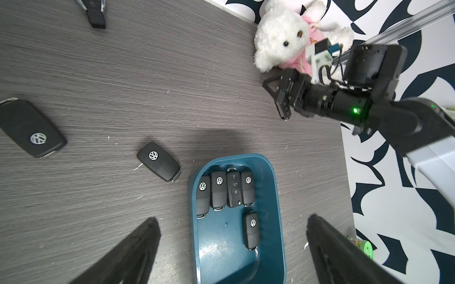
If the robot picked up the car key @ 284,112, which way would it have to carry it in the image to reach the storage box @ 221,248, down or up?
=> Down
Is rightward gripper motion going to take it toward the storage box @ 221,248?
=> No
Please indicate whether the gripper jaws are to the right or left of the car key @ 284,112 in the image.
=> Left
